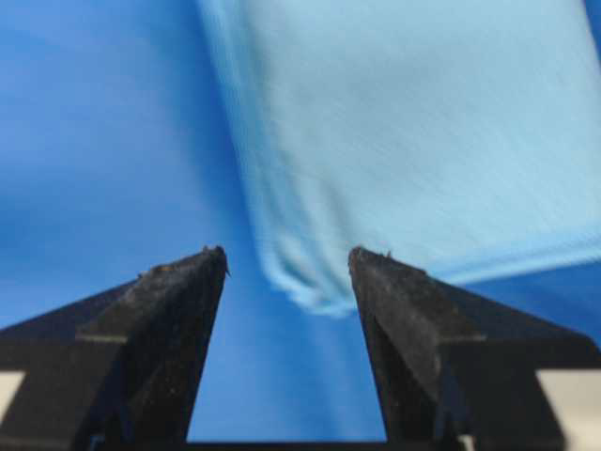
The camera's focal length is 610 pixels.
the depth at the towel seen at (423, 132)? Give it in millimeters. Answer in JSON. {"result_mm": 250}
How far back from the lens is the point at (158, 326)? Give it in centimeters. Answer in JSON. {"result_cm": 9.6}
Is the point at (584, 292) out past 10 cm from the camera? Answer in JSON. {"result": true}
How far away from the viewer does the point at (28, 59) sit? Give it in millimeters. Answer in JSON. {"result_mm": 276}
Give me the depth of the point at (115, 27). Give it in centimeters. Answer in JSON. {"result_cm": 27.2}
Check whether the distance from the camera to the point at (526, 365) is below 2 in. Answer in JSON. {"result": false}
